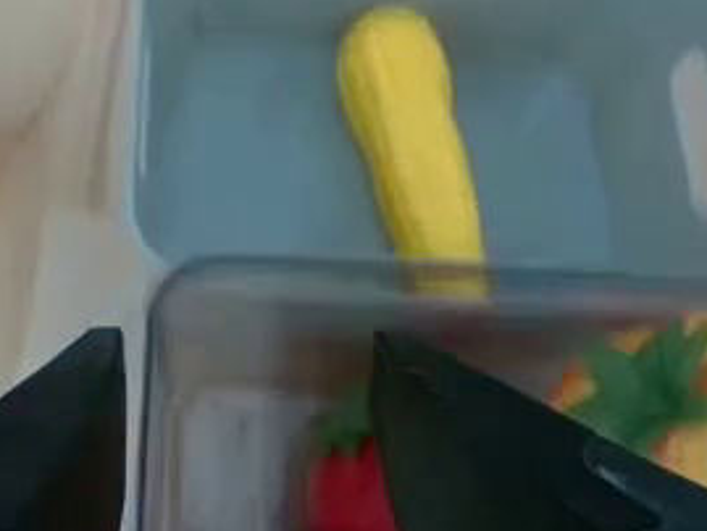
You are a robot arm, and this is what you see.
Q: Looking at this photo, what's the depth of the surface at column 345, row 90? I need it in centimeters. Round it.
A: 33 centimeters.
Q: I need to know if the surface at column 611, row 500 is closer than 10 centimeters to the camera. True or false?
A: True.
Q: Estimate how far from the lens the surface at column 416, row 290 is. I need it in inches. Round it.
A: 10 inches.
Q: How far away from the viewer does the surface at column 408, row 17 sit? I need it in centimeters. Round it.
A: 33 centimeters.
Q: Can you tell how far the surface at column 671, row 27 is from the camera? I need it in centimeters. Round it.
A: 33 centimeters.
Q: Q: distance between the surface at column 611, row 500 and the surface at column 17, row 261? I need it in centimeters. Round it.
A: 27 centimeters.
